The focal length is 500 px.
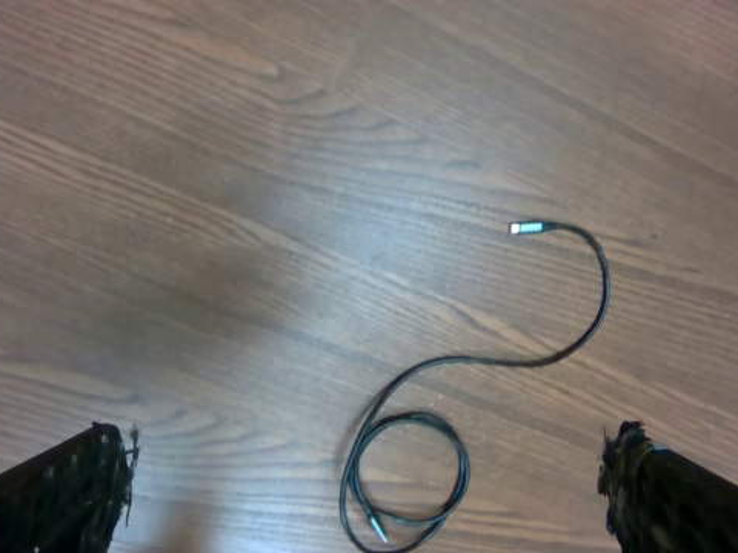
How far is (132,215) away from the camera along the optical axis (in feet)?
1.276

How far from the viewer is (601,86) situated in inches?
17.85

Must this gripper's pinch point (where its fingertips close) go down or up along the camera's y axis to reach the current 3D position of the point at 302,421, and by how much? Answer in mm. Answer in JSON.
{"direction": "down", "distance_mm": 90}

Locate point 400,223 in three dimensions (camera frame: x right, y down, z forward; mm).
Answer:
(27, -45, 428)

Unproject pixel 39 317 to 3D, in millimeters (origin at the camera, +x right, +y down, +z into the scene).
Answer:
(-252, 31, 382)

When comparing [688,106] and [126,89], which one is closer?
[126,89]

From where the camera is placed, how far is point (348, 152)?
41.6cm

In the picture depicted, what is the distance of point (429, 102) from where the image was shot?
425mm

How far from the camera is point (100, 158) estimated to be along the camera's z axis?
1.253 ft

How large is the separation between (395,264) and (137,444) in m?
0.257

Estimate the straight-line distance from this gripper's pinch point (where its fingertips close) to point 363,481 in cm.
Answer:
37.4

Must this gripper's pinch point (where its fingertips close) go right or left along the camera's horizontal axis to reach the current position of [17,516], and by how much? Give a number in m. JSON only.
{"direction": "left", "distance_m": 0.048}

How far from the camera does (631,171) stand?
465 millimetres

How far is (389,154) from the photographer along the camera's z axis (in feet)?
1.385

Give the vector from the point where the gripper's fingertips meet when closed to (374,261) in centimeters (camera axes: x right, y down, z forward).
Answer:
(0.5, -4.6, 33.1)

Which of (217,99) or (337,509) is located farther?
(337,509)

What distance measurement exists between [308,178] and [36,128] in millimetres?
205

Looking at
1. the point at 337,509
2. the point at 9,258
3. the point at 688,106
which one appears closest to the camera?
the point at 9,258

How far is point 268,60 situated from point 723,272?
18.73 inches

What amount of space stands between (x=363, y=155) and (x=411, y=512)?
0.319 meters

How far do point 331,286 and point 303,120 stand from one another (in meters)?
0.138

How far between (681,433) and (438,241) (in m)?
0.324

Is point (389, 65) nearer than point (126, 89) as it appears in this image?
No

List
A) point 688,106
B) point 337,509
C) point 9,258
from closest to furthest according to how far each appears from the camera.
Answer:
point 9,258 → point 337,509 → point 688,106

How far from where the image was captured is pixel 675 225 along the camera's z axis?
478 millimetres

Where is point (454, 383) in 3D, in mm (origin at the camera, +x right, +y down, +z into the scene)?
(77, 96, 448)

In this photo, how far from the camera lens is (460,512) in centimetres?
45.9
